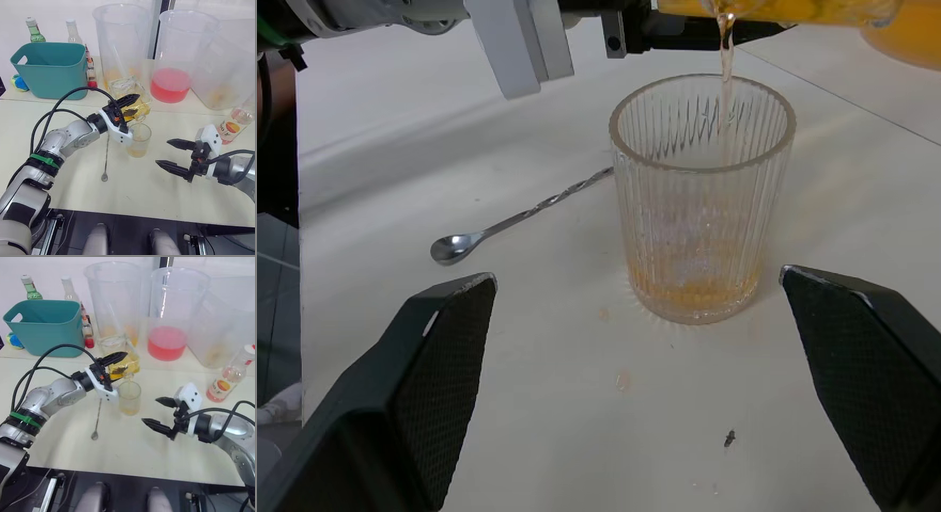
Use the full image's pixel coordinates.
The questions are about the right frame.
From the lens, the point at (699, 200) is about 0.152m away.
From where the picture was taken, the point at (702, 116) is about 0.189m away.
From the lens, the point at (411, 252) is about 0.261m away.
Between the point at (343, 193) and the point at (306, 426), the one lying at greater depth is the point at (343, 193).
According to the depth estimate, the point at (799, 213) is 0.243m from the camera.
